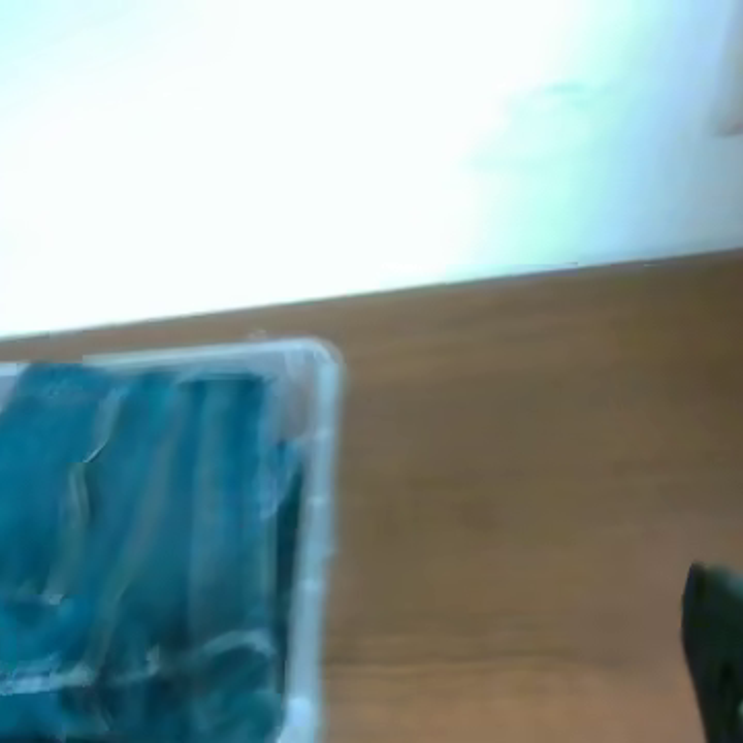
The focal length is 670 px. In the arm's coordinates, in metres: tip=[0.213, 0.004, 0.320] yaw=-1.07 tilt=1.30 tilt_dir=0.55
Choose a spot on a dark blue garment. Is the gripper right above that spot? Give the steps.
Dark blue garment: pixel (110, 527)
Where the gripper would land: below the picture
Gap right in the picture ≈ -0.150 m
Gap up in the picture ≈ 0.184 m
Picture right, in the arm's axes = (cos(yaw), sin(yaw)) = (cos(-1.07), sin(-1.07)) = (0.480, -0.877)
Picture up, in the arm's axes = (-sin(yaw), cos(yaw)) = (0.877, 0.480)
Move = gap right × picture right + gap up × picture up = -0.150 × (0.480, -0.877) + 0.184 × (0.877, 0.480) = (0.089, 0.220) m
Target = tip + move = (0.213, 0.004) + (0.089, 0.220) = (0.302, 0.224) m
Distance to move = √(0.089² + 0.220²) = 0.237 m
Lined up (within 0.02 m)? 0.237 ≥ 0.02, so no
